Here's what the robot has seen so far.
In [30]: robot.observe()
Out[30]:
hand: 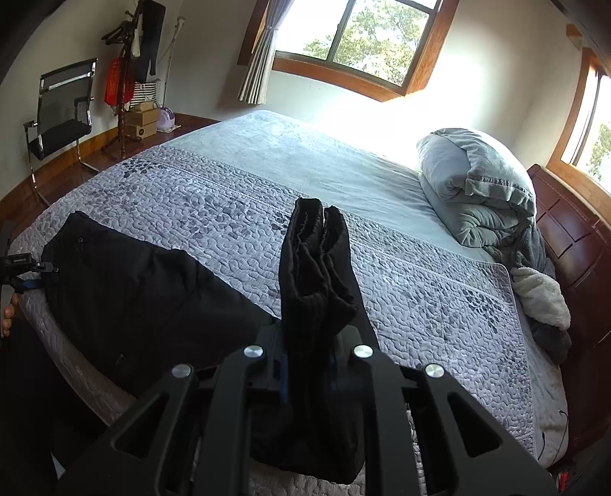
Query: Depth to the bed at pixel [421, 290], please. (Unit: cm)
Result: 55 centimeters.
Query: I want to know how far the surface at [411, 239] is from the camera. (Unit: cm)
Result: 73 centimeters.
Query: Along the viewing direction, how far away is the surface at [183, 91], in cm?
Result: 189 centimeters.
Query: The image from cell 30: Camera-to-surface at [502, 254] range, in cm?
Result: 80 centimeters.
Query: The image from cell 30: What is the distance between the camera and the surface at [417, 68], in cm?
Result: 136 centimeters.
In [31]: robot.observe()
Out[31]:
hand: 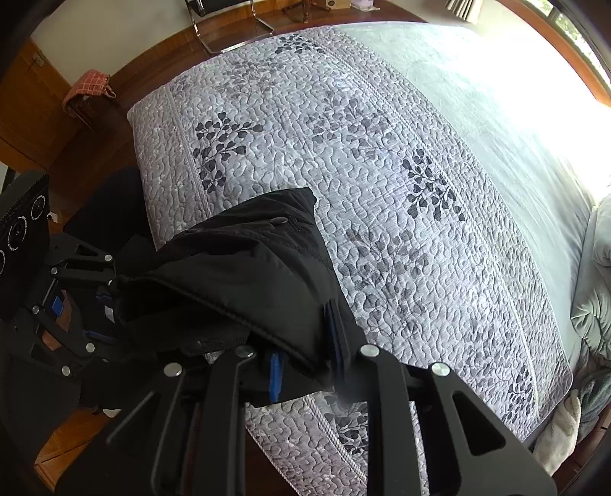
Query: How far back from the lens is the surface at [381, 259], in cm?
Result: 40 centimeters.
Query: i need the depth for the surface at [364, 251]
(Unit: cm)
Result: 41 centimeters.
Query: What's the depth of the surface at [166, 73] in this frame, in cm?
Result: 118 centimeters.
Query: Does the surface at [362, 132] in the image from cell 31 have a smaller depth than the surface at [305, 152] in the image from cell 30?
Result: Yes.
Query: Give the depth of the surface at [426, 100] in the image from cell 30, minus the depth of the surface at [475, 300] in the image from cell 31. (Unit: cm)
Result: 113 centimeters.
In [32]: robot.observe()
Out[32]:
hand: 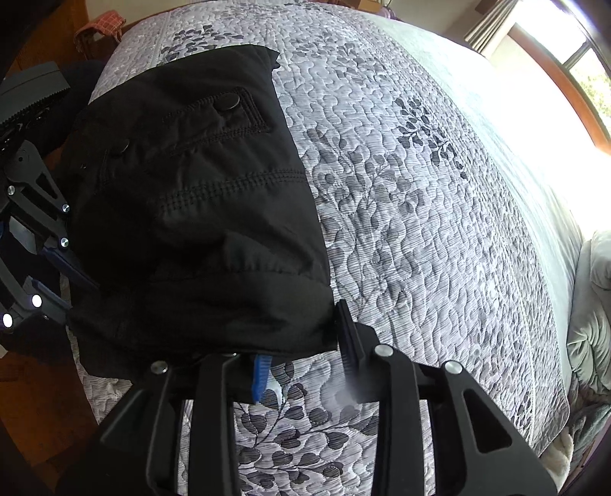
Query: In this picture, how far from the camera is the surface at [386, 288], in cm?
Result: 22 centimeters.
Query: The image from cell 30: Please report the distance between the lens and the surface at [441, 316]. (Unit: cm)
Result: 50 centimeters.
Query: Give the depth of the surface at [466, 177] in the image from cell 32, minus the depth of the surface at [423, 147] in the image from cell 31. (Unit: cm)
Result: -15 centimeters.
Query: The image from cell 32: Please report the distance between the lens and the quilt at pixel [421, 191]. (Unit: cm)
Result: 27 centimeters.
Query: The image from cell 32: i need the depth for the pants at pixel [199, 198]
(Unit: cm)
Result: 10 centimeters.
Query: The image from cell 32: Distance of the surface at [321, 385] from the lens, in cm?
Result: 18 centimeters.
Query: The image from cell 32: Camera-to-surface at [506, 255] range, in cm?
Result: 29 centimeters.
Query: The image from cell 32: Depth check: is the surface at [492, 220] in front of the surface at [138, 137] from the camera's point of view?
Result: No.
